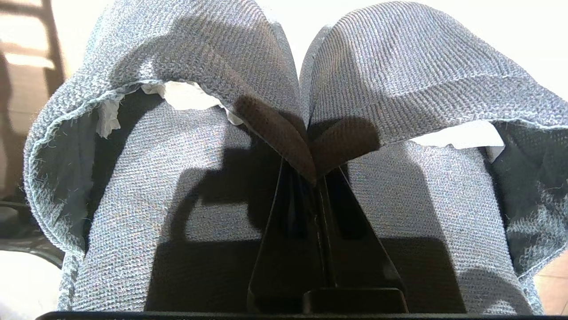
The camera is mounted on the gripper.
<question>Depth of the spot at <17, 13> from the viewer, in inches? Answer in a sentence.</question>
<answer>The range from the camera to the spot at <17, 13> is 16.2 inches.</answer>
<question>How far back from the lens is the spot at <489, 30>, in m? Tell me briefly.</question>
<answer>The depth of the spot at <489, 30> is 0.406 metres.</answer>
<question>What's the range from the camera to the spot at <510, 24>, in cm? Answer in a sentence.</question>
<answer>Looking through the camera, the spot at <510, 24> is about 40.4 centimetres away.</answer>
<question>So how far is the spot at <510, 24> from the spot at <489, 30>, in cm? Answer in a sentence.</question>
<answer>The direct distance between the spot at <510, 24> and the spot at <489, 30> works out to 3.0 centimetres.</answer>
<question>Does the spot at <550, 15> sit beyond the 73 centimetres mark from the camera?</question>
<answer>no</answer>
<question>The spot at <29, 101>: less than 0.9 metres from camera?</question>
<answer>yes</answer>
